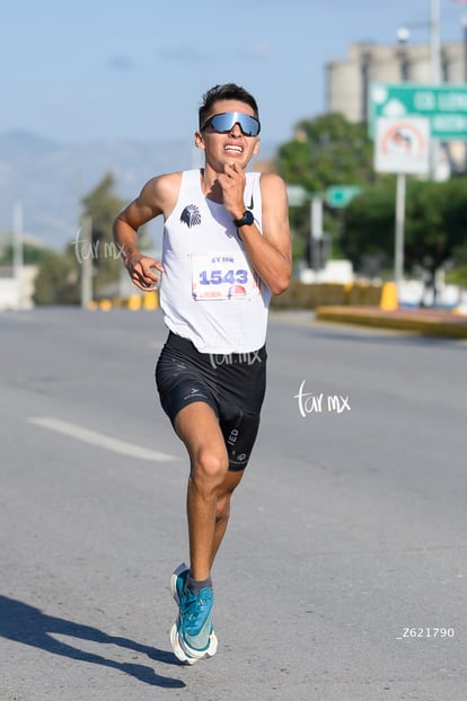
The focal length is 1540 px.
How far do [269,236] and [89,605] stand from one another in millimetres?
1951

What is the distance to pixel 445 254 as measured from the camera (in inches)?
2576

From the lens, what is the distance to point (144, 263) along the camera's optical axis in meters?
5.39

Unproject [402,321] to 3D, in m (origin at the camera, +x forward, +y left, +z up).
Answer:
(29.70, -3.24, 0.55)

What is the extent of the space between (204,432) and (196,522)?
0.32 metres

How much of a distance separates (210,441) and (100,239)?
1378 mm

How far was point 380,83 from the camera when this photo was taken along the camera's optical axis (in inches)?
1548

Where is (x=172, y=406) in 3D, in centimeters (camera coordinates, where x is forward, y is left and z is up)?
(541, 22, -20)

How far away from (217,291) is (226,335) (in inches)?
6.4

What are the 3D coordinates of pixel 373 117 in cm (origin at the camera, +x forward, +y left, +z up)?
(4028, -366, 607)

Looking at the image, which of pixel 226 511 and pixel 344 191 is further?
pixel 344 191

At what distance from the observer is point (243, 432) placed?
5.53 meters

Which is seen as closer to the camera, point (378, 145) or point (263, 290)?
point (263, 290)

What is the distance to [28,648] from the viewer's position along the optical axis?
5.73 metres

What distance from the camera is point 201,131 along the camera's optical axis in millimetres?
5520

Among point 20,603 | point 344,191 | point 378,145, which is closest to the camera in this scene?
point 20,603

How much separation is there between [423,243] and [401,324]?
3584 centimetres

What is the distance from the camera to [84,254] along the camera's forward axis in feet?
19.7

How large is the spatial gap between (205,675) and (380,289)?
33.3 metres

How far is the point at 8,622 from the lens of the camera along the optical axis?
6.16m

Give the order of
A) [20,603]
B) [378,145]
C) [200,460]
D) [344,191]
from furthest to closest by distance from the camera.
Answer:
[344,191] → [378,145] → [20,603] → [200,460]

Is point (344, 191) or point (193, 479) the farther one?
point (344, 191)

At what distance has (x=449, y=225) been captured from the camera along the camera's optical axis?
6406 centimetres
